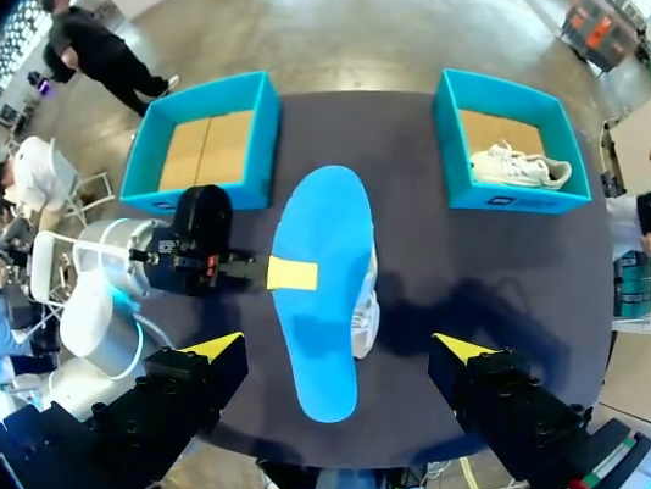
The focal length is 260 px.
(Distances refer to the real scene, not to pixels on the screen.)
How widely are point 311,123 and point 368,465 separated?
2.849 feet

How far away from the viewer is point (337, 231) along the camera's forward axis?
22.2 centimetres

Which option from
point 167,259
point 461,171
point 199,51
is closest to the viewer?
point 167,259

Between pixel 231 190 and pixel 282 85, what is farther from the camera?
pixel 282 85

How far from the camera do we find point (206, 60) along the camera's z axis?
1.742 metres

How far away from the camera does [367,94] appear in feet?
1.950

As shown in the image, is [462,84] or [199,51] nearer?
[462,84]

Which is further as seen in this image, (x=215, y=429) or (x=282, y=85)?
(x=282, y=85)

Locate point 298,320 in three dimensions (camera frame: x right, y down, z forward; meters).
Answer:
(-0.024, 0.065, 0.214)

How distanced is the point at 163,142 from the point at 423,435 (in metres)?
1.049

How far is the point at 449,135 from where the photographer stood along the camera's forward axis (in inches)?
18.66

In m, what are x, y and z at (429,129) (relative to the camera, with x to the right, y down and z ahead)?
(0.258, -0.289, 0.560)

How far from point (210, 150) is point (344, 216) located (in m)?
0.561

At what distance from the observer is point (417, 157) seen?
552mm

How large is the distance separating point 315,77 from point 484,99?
4.640ft

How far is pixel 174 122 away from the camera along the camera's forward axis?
632 millimetres

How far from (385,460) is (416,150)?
0.762m

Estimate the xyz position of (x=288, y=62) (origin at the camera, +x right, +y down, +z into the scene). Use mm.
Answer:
(-305, -1391, 1600)

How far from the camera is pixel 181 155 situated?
0.627 m

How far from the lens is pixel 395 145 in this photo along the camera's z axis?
56.3 centimetres

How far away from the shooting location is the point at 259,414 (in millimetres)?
502

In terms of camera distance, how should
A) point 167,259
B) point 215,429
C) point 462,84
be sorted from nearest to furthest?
point 167,259 < point 462,84 < point 215,429
